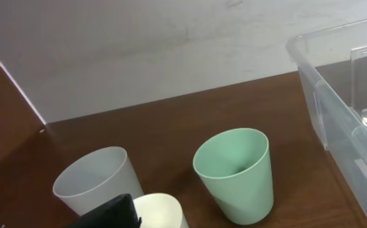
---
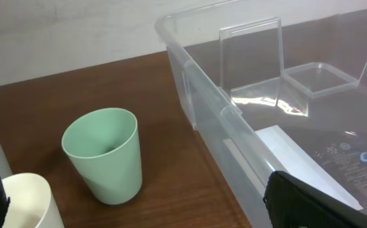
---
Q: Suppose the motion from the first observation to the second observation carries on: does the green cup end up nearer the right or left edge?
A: left
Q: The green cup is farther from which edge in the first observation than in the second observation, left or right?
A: left
